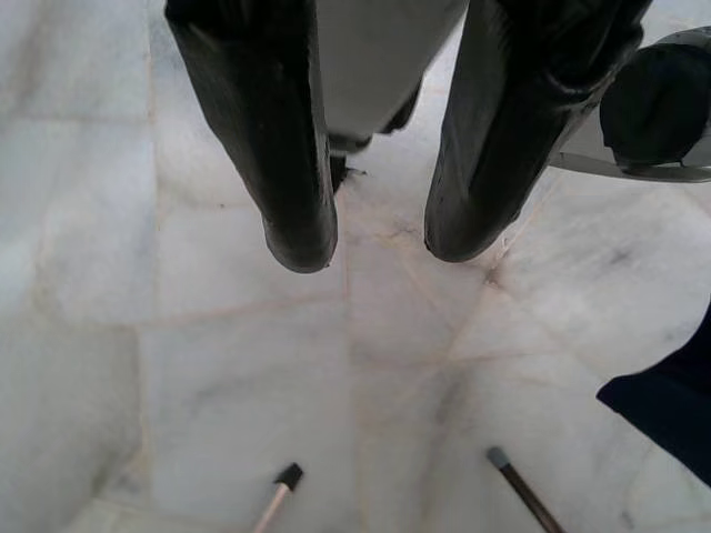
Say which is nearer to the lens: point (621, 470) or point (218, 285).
Point (218, 285) is nearer.
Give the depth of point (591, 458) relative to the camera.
73 cm.
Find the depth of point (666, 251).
Point (666, 251) sits about 74 cm away.
